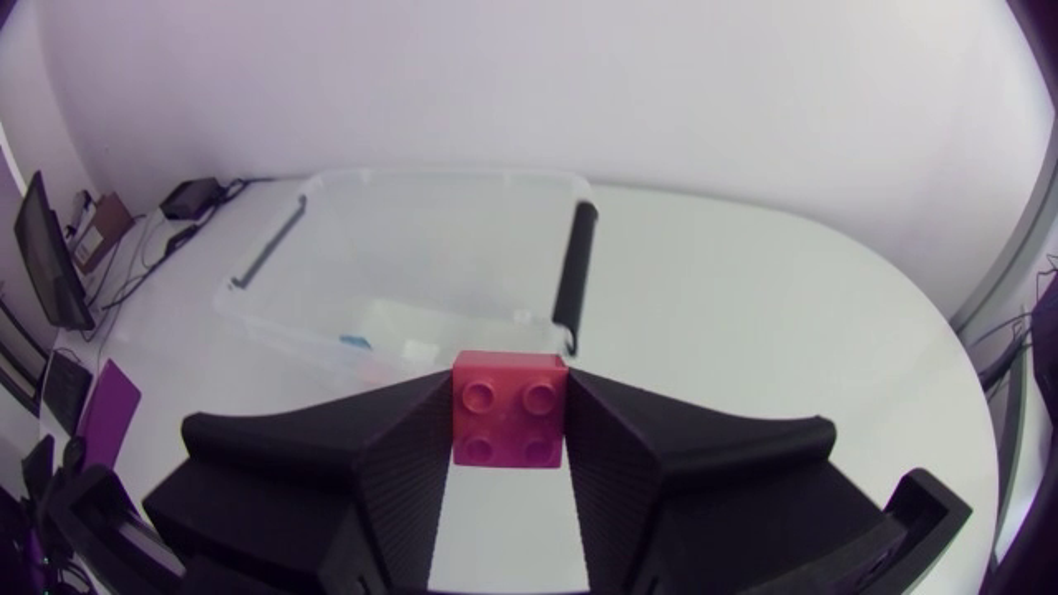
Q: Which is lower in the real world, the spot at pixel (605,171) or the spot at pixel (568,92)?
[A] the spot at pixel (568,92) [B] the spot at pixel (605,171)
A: B
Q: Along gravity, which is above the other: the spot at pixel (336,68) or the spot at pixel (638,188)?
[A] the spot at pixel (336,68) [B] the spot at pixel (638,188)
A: A
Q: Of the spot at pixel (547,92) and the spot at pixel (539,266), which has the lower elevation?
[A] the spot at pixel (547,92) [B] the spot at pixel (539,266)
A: B
